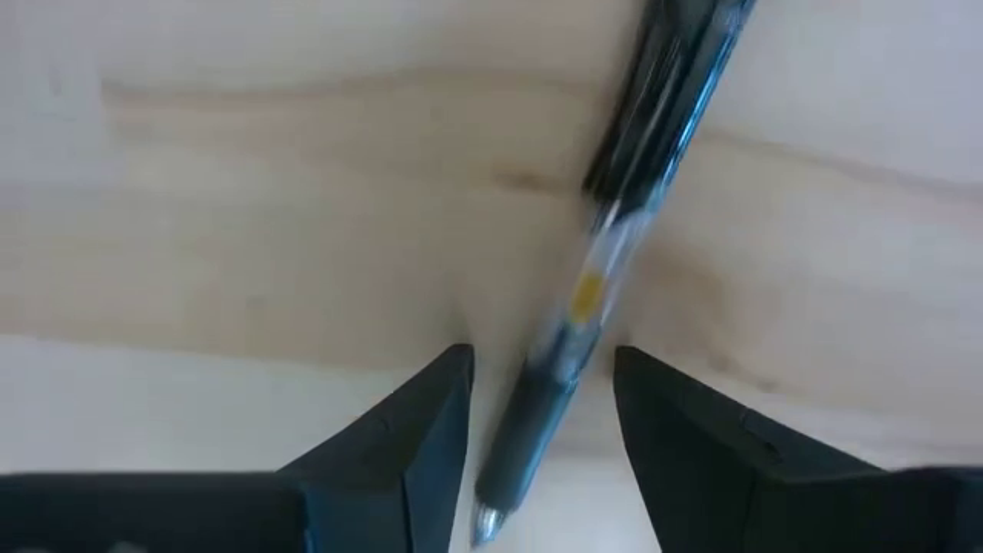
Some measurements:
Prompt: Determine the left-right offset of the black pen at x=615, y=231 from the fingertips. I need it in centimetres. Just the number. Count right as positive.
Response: +1.1

